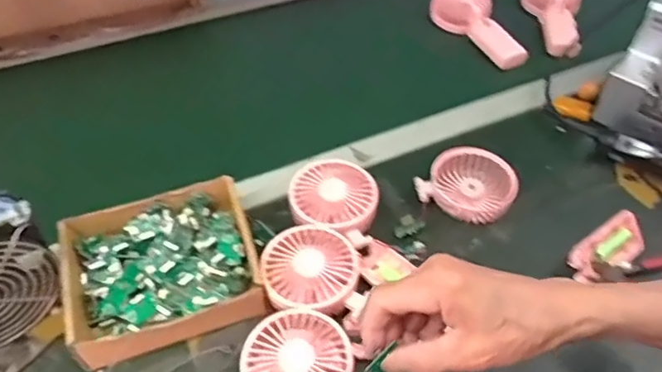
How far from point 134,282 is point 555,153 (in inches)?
19.14

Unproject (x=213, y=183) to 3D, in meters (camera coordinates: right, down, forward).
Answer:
(-0.118, -0.003, 0.563)

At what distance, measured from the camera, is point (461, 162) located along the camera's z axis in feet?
2.016

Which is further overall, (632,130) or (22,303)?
(632,130)

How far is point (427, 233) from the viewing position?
0.565 metres

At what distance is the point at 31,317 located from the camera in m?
0.503

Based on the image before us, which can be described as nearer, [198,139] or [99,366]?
[99,366]

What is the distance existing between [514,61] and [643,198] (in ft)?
0.838

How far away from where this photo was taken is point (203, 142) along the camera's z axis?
2.890 feet

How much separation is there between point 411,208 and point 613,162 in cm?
25.8

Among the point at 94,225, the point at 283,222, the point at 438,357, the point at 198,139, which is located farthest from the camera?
the point at 198,139

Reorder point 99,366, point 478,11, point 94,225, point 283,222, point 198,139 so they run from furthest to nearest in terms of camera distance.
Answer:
1. point 198,139
2. point 478,11
3. point 283,222
4. point 94,225
5. point 99,366

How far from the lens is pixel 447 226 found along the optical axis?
57.4 cm

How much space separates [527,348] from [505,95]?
1.509ft

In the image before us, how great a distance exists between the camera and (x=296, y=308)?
1.587ft

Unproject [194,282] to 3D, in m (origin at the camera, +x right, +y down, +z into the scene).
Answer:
(-0.123, 0.087, 0.509)

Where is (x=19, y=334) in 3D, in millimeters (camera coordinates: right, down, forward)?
(-273, 130, 503)

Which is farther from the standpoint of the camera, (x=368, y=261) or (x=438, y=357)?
(x=368, y=261)

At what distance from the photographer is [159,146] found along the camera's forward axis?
879mm

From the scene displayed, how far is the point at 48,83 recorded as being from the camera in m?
0.792

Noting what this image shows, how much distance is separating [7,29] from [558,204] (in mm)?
768

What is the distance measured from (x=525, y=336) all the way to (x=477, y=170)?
312mm

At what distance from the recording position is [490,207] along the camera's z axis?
0.584 metres
